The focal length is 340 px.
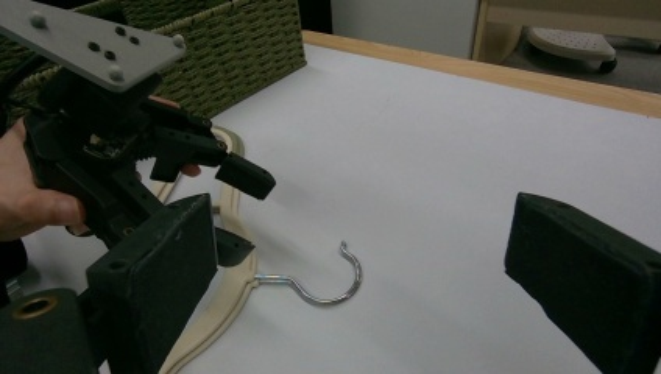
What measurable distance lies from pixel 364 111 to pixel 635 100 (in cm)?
31.6

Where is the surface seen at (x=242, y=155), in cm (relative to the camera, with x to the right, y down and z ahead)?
(-9.6, -3.5, 37.4)

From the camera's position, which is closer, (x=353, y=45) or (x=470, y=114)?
(x=470, y=114)

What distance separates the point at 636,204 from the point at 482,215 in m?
0.118

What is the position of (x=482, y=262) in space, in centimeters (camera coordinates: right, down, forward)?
(11.1, 5.5, 24.5)

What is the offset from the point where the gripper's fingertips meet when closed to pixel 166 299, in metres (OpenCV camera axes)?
(-0.043, 0.017, -0.042)

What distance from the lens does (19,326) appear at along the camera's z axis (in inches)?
2.07

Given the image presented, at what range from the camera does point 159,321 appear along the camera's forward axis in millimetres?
68

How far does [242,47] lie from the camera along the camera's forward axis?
0.440 metres

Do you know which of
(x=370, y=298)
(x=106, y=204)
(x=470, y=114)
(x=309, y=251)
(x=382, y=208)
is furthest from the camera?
(x=470, y=114)

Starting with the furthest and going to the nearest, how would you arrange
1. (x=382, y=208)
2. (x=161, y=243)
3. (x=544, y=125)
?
(x=544, y=125), (x=382, y=208), (x=161, y=243)

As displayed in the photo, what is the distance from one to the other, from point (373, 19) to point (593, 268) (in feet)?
5.650

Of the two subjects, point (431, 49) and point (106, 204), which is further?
point (431, 49)

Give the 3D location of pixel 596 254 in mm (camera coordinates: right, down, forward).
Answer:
(54, 14, 69)

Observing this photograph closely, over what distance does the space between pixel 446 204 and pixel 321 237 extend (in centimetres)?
11.0

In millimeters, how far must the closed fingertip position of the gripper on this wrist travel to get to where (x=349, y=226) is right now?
175

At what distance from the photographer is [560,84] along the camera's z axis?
1.434 ft

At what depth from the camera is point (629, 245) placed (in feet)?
0.221

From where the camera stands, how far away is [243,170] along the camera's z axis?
0.247m

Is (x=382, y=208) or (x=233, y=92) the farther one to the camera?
(x=233, y=92)

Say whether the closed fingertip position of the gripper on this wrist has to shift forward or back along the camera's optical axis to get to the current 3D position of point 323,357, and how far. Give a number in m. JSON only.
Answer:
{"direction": "forward", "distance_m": 0.098}

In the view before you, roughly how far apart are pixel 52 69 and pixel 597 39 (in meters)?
2.013

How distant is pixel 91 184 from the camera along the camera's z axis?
0.582 feet

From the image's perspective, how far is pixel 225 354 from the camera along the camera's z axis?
0.717 ft

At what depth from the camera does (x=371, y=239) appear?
0.273 meters

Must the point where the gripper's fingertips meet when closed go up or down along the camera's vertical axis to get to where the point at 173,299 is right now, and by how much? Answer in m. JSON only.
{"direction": "down", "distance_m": 0.018}

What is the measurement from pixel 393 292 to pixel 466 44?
4.772 ft
